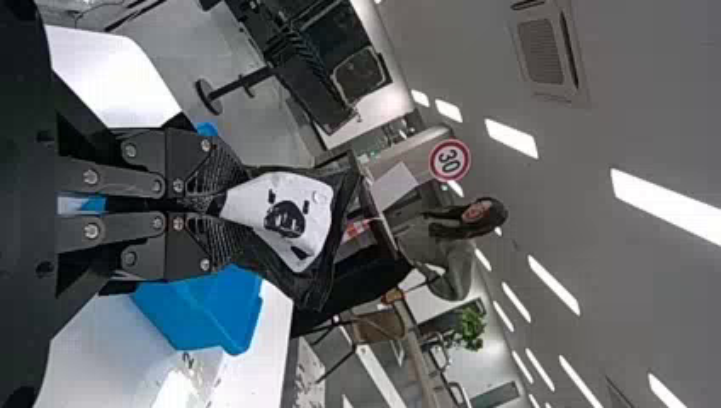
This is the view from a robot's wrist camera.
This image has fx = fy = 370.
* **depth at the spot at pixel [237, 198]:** 155 millimetres
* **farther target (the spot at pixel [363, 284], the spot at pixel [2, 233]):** the spot at pixel [363, 284]
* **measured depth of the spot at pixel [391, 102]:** 7401 millimetres
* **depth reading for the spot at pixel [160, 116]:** 615 millimetres
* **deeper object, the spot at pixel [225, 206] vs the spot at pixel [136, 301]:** the spot at pixel [136, 301]
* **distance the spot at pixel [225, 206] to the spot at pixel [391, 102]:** 7542 millimetres
